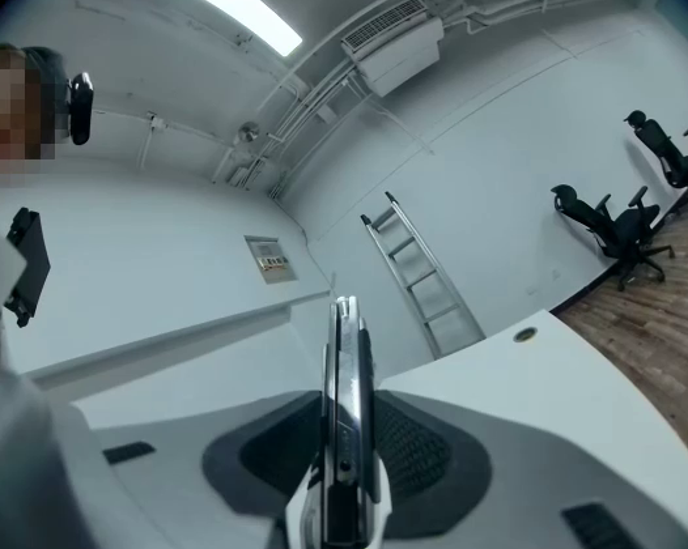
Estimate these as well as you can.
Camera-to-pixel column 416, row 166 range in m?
1.89 metres.
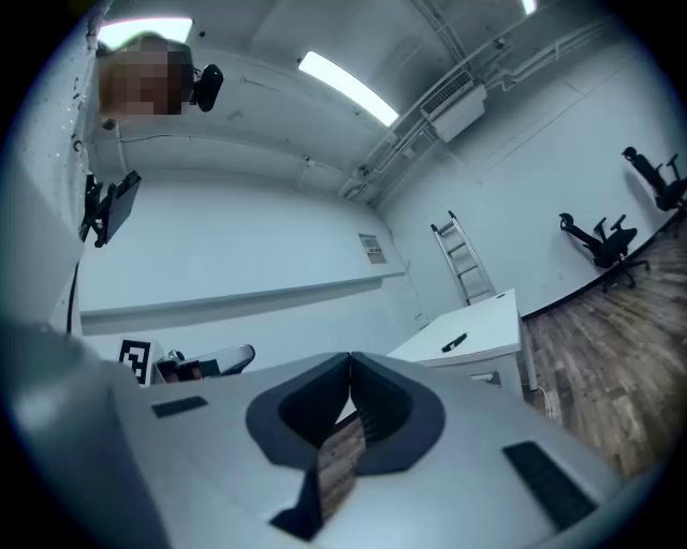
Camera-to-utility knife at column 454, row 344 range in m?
0.50 metres.
